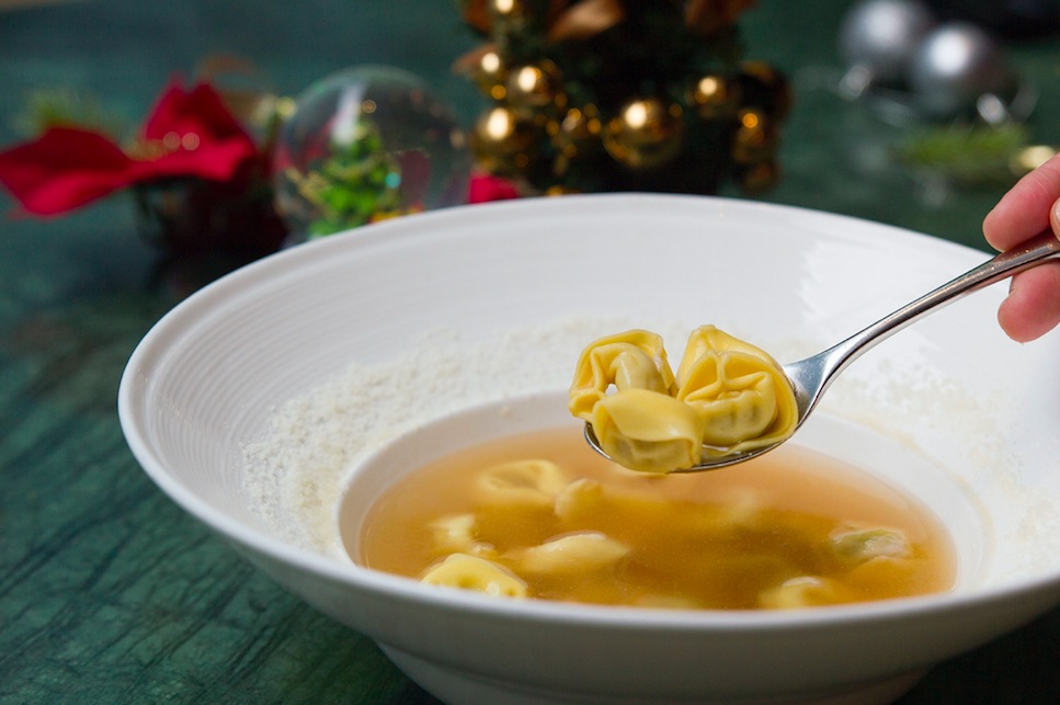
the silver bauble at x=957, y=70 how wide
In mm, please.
41 mm.
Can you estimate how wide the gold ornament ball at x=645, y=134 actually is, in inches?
1.0 in.
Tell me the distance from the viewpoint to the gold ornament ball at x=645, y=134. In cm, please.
54.9 cm.
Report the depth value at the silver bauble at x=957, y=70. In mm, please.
718 mm.
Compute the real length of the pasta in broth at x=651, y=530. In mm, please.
146 mm.
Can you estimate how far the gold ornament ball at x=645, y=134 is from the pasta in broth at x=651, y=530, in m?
0.171 m.
